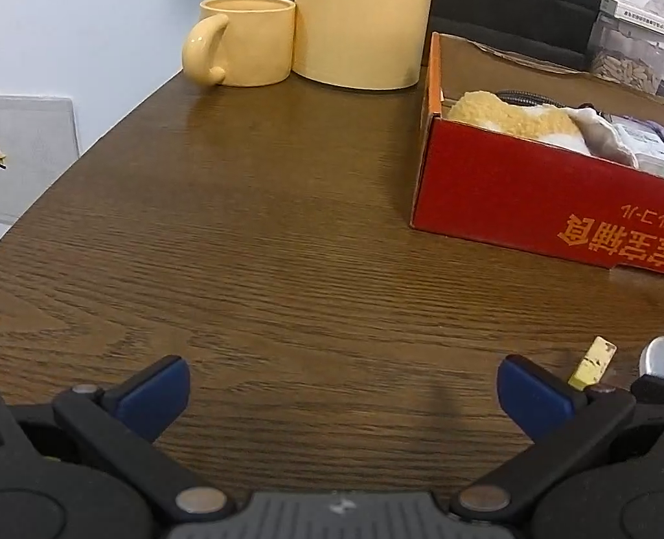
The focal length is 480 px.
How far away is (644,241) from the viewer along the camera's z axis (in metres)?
0.246

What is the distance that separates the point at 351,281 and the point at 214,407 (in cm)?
9.5

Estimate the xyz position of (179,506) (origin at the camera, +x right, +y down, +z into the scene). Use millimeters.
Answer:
(-21, 33, 59)

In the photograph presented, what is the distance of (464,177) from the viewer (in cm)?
24.7

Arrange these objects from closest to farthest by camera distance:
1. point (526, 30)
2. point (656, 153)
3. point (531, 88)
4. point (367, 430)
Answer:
point (367, 430) → point (656, 153) → point (531, 88) → point (526, 30)

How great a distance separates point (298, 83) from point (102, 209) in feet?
0.859

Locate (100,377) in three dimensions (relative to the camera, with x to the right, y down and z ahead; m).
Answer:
(-0.095, 0.046, 0.180)

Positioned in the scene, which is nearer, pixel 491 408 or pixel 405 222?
pixel 491 408

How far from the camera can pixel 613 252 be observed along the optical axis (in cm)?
25.6

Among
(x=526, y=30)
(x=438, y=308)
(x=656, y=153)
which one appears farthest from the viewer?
(x=526, y=30)

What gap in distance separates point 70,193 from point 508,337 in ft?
0.889

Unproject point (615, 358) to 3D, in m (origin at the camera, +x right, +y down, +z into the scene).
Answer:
(0.143, 0.047, 0.212)

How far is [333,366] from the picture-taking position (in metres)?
0.199

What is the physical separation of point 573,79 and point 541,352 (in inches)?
12.42

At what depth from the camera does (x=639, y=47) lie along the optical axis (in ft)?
1.570

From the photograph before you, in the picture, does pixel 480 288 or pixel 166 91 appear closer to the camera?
pixel 480 288

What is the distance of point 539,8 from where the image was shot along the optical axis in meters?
0.491

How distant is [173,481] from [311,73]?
449mm

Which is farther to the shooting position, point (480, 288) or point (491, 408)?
point (480, 288)

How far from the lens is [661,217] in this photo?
0.761ft

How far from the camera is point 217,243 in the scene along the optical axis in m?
0.253

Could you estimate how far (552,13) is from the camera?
491 millimetres

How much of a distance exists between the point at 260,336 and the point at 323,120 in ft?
0.778
